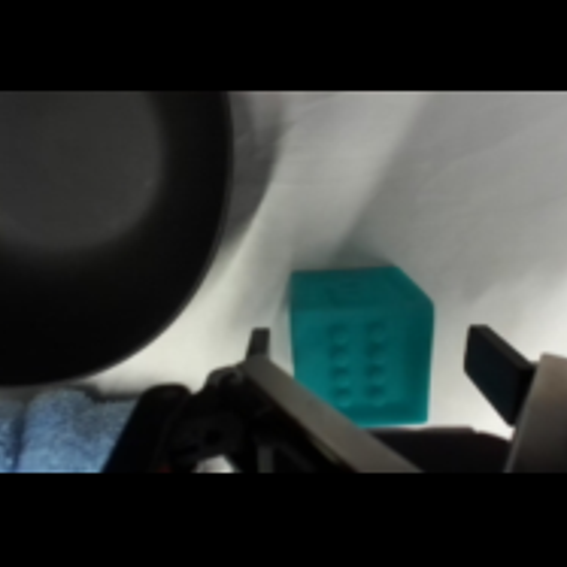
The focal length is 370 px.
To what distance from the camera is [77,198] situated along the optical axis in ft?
0.569

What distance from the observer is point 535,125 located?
0.533 ft

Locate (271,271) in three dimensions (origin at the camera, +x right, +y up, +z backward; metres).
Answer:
(-0.006, 0.006, -0.182)

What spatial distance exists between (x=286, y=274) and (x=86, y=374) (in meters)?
0.094

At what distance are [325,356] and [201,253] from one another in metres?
0.059

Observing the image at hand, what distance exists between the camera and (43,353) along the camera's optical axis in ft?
0.478

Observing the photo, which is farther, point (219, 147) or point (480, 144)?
point (480, 144)

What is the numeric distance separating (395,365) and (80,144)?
0.545ft

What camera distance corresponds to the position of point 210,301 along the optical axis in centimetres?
18.6

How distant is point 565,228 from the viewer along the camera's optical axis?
0.174 meters

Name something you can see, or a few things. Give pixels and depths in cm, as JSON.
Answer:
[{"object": "black bowl", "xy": [83, 222], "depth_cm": 17.6}, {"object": "blue cube", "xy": [362, 344], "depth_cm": 13.7}, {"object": "white table", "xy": [532, 201], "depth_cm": 17.1}]

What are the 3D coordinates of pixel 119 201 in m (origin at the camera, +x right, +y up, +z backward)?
(-0.076, 0.038, -0.173)

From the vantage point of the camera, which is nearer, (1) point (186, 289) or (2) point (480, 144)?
(1) point (186, 289)

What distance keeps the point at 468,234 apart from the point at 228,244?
11.6 centimetres

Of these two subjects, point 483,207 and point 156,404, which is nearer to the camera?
point 156,404

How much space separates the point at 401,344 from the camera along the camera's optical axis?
13.6cm

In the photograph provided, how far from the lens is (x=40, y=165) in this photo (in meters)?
0.170

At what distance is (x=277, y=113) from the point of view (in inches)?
6.42
